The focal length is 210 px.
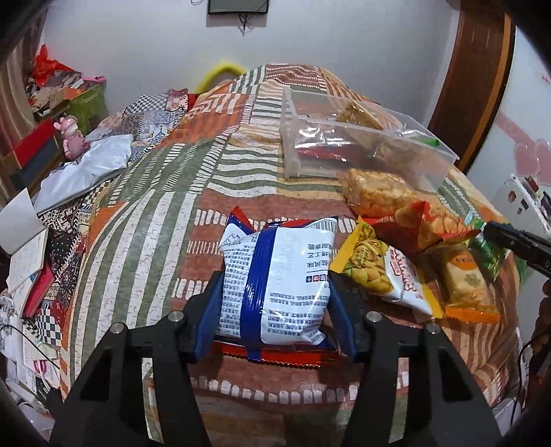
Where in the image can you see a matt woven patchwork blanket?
[145,220]

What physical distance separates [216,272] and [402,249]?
0.152 meters

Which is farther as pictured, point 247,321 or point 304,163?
point 304,163

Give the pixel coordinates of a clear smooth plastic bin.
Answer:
(365,151)

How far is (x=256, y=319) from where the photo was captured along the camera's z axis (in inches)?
3.79

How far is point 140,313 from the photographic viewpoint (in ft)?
0.411

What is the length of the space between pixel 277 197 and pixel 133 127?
88.9cm

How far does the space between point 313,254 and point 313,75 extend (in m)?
0.698

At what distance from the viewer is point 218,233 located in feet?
0.585

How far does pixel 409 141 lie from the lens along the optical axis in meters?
0.205

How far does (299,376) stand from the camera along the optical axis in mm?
97

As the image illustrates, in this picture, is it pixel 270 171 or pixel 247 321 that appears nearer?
pixel 247 321

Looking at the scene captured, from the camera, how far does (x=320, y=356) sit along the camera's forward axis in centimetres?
10.2

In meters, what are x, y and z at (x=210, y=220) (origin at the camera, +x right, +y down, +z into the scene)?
(-0.060, -0.002, 0.186)

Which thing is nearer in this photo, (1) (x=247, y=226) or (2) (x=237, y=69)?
(1) (x=247, y=226)

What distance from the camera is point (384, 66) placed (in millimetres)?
1314

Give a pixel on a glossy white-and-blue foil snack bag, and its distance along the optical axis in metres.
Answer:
[276,285], 0.104 metres

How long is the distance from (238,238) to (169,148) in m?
0.232

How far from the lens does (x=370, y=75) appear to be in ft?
4.560

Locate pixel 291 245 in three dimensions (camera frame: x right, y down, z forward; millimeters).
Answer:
(8, 13, 119)
